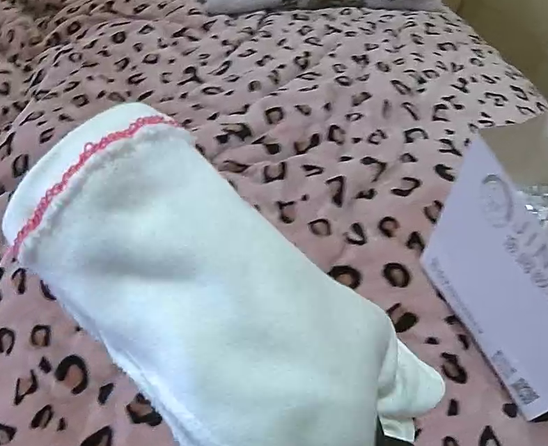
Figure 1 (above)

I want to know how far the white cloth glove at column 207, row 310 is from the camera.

around 7.0 centimeters

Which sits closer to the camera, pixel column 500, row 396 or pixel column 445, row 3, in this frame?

pixel column 500, row 396

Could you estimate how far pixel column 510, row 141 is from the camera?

around 30.8 centimeters

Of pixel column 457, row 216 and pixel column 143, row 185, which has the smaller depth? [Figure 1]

pixel column 143, row 185

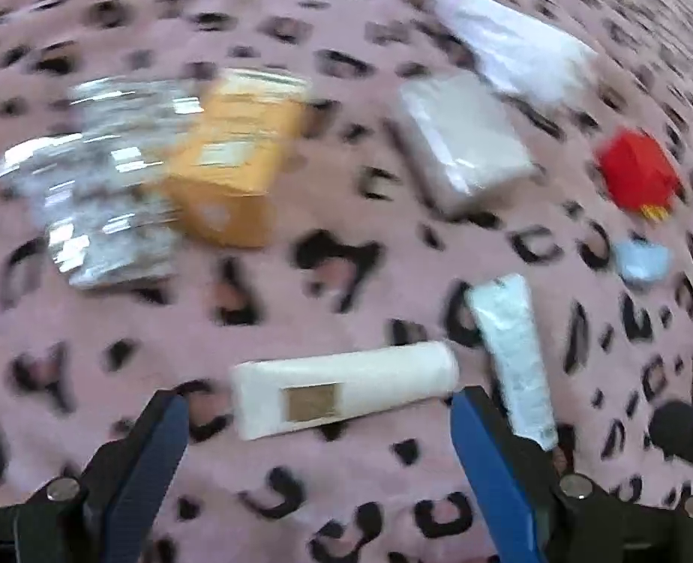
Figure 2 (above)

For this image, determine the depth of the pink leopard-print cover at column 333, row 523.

around 21.4 centimeters

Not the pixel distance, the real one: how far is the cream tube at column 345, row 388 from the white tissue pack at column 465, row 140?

around 15.1 centimeters

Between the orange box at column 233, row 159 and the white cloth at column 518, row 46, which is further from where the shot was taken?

the white cloth

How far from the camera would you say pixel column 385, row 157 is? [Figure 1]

around 51.4 centimeters

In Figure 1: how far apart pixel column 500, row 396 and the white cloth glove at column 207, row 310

around 36.0 centimeters

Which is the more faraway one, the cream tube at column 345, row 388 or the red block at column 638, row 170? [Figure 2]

the red block

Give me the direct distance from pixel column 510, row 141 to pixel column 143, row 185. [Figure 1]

around 32.5 centimeters

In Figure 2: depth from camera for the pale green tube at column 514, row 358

around 24.6 centimeters

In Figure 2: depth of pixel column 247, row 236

around 22.1 centimeters

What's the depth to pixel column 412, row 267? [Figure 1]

around 41.5 centimeters

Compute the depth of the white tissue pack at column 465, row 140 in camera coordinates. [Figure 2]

around 24.7 centimeters

